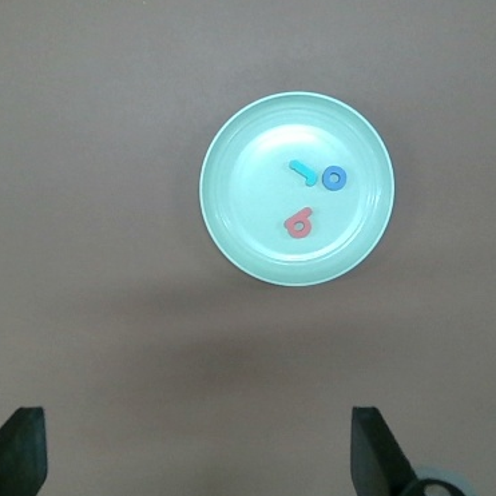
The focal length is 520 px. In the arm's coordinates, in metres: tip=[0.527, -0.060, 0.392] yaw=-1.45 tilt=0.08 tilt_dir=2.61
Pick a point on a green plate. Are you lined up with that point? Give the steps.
Green plate: pixel (250, 230)
Spot straight below the gripper: (240, 227)
Offset right in the image ≈ 0.011 m
Offset up in the image ≈ -0.003 m
Image right, in the arm's axes = (cos(yaw), sin(yaw)) = (cos(-1.45), sin(-1.45)) = (0.121, -0.993)
Image up, in the arm's axes = (-sin(yaw), cos(yaw)) = (0.993, 0.121)
Move = offset right × image right + offset up × image up = 0.011 × (0.121, -0.993) + (-0.003) × (0.993, 0.121) = (-0.002, -0.011) m
New position = tip + move = (0.527, -0.060) + (-0.002, -0.011) = (0.525, -0.071) m
Length of the move = √((-0.002)² + (-0.011)²) = 0.011 m
Lined up (within 0.02 m)? 0.011 < 0.02, so yes
